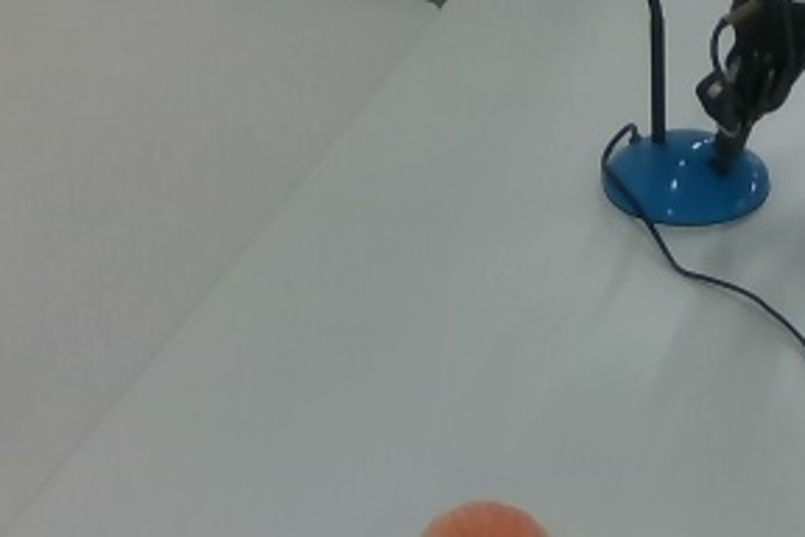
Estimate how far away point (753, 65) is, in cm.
127.9
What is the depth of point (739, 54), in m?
1.276
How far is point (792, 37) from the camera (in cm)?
125.0
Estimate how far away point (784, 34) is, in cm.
124.8
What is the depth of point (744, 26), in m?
1.260
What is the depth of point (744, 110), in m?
1.328
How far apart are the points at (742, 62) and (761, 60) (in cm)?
1.6
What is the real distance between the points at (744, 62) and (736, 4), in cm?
4.3
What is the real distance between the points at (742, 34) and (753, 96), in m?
0.063
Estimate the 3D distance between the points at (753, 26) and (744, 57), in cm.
2.7
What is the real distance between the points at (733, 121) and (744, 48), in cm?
7.0
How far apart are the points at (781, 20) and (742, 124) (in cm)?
11.8
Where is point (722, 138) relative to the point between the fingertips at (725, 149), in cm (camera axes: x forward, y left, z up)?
-2.3, 0.5, 0.6
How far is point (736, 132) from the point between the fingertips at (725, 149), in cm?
2.9
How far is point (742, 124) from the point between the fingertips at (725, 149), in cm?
4.8
